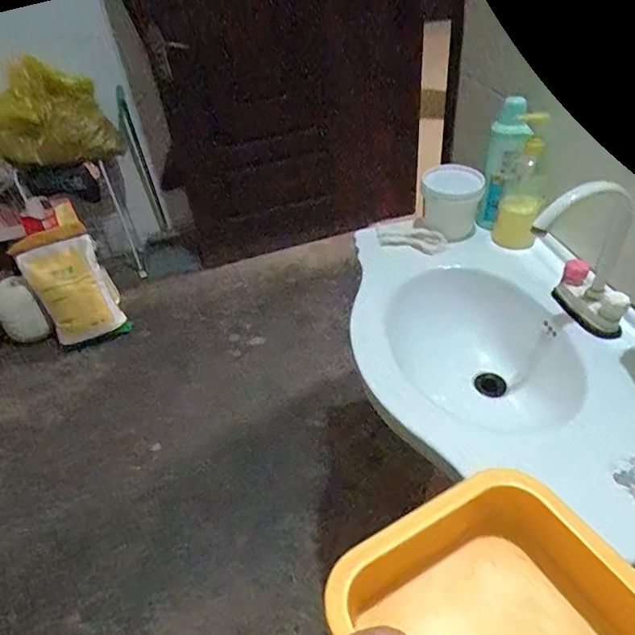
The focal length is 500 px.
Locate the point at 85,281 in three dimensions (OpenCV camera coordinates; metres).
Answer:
(-0.144, -0.022, 0.312)

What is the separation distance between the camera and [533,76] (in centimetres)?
91.3

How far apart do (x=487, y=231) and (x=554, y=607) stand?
2.696ft

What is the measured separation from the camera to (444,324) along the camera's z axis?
1.001 m

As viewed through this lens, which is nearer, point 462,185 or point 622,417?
point 622,417

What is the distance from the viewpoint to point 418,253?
1.073 meters

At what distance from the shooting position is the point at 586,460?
2.249 feet

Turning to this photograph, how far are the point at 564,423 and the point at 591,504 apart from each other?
14.1 cm

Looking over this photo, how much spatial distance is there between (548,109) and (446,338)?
0.460 m

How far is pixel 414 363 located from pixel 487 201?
15.64 inches

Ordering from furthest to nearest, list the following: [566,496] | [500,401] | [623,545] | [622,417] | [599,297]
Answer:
1. [500,401]
2. [599,297]
3. [622,417]
4. [566,496]
5. [623,545]

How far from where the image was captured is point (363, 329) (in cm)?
89.2

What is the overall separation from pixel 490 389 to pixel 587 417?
230mm

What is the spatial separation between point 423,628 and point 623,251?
677mm

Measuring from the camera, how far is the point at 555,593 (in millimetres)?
385

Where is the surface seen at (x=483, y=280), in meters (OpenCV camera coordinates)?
(0.340, -0.075, 1.027)

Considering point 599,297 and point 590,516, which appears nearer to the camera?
point 590,516

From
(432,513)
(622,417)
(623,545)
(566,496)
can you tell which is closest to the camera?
(432,513)

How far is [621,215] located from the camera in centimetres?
78.3

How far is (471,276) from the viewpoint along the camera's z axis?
102.0cm

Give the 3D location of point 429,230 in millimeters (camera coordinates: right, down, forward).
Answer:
(239, -184, 1067)

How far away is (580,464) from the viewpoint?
0.684m

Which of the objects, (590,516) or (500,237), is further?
(500,237)
